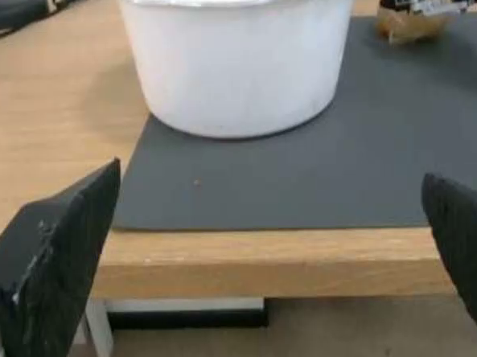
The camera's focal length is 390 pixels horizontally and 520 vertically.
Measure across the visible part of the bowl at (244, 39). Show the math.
Physical size ~ 18.5 cm
Edge pixels: (130, 43), (346, 36)
Size in the image = sqrt((346 - 130)**2 + (43 - 36)**2) = 216 px
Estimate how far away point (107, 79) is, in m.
0.46
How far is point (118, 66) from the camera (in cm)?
49.0
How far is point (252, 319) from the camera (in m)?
1.19
